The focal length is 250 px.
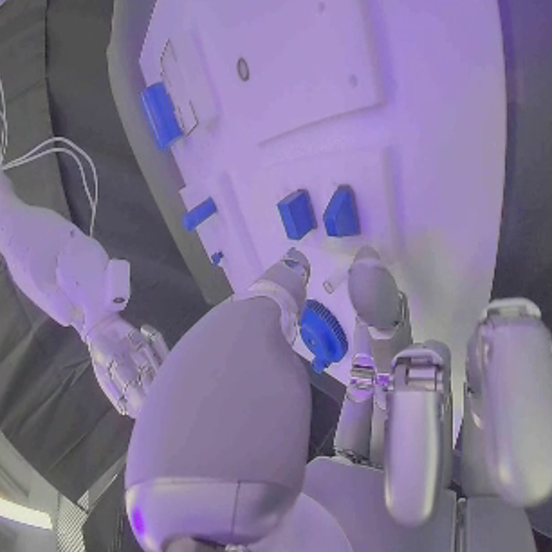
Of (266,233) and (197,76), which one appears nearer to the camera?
(197,76)

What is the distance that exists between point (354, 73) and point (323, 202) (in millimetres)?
65

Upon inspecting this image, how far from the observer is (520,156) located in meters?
0.058

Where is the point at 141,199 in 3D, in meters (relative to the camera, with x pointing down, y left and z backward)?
(-0.282, 0.601, -1.016)

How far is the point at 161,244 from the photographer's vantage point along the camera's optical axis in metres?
1.120

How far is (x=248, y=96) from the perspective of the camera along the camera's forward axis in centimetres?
15.1

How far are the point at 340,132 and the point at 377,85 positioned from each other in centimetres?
3.3

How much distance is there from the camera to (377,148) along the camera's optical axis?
10.0 centimetres

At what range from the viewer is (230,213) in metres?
0.257

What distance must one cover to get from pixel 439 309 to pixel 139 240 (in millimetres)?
1183

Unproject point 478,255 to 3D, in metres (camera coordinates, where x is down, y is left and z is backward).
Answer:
(-0.011, -0.090, -0.084)

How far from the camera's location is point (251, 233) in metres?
0.261

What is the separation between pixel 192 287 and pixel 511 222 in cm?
131.4

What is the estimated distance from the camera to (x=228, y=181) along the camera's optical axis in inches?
9.58

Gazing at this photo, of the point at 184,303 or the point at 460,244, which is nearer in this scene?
the point at 460,244

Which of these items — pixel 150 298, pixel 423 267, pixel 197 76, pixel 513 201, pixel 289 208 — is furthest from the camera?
pixel 150 298

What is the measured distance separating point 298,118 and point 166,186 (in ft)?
1.406

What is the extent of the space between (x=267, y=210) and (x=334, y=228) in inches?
3.98

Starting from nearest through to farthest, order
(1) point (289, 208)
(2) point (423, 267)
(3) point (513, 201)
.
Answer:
(3) point (513, 201) → (2) point (423, 267) → (1) point (289, 208)

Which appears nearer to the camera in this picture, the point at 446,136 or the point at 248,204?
the point at 446,136

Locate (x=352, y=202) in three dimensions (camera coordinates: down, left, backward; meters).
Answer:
(-0.032, -0.039, -0.123)

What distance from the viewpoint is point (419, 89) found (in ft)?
0.255

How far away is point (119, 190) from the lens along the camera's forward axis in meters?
0.944
